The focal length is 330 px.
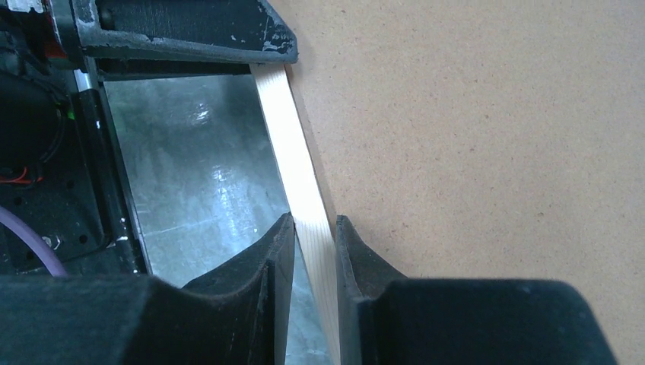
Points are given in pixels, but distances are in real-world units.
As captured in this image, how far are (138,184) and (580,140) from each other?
0.285 m

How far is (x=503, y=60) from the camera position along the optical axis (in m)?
0.177

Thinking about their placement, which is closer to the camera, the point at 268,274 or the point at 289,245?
the point at 268,274

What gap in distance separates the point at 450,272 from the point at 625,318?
0.331 ft

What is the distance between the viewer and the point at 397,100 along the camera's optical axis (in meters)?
0.169

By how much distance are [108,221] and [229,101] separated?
0.405ft

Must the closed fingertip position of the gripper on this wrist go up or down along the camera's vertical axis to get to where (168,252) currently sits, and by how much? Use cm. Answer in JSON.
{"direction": "down", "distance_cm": 3.3}

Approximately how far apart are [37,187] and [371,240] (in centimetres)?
24.5

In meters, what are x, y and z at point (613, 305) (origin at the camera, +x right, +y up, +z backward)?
(0.149, -0.065, -0.171)

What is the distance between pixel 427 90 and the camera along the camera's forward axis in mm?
171

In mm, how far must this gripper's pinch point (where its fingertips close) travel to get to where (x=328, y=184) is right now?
22

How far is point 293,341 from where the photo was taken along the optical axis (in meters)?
0.065

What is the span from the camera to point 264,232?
0.764ft

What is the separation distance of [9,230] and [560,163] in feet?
1.178

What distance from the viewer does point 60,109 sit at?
231 millimetres

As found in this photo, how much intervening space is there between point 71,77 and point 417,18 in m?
0.253

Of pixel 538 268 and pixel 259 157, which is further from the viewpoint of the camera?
pixel 259 157

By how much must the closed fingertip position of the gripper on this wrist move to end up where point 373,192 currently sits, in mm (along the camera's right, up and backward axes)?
(28, 13, -14)

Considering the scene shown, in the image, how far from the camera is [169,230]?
0.237 metres

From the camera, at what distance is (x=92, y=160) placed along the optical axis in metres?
0.240

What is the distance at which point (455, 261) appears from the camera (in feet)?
0.538

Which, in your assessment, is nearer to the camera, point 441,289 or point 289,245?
point 441,289

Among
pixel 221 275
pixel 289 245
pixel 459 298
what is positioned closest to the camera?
pixel 459 298

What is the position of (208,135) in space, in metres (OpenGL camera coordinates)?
(-0.088, 0.033, -0.240)

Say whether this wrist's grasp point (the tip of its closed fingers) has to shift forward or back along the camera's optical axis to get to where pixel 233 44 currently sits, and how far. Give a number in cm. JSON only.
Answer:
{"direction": "back", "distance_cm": 2.1}

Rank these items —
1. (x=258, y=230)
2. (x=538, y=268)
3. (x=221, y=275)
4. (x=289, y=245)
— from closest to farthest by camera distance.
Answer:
(x=221, y=275) → (x=289, y=245) → (x=538, y=268) → (x=258, y=230)

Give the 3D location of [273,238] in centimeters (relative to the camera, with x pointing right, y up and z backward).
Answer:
(-1.9, -1.9, -11.1)
